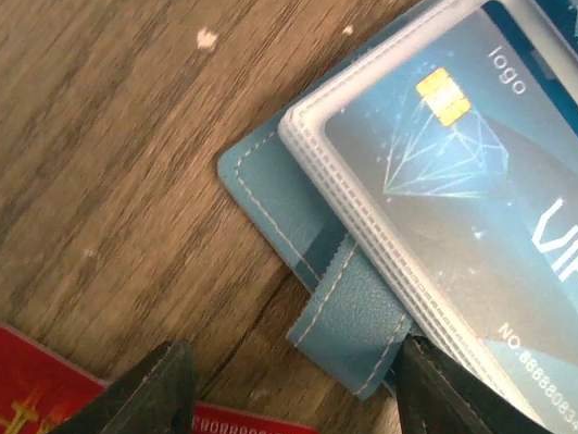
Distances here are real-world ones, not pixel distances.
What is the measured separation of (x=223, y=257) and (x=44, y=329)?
0.043m

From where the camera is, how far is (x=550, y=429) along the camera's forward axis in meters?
0.087

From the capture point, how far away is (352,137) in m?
0.086

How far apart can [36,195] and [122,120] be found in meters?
0.026

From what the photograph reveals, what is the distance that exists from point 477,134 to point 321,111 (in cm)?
3.5

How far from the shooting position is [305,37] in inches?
4.11

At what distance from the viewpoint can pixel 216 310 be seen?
100mm

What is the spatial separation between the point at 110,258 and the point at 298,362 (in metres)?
0.050

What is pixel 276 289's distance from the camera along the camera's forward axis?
0.101 metres

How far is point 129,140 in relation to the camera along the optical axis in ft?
0.328

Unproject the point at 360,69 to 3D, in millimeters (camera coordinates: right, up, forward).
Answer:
(15, 31, 87)

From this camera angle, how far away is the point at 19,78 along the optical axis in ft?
0.322

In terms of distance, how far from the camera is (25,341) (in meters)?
0.094

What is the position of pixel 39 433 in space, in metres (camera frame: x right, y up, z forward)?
(-0.054, -0.047, 0.093)

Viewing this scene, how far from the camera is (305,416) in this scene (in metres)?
0.101

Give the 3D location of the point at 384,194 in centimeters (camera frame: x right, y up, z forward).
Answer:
(1.9, 0.5, 8.6)

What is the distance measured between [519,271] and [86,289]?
0.096 metres

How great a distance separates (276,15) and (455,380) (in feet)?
0.293
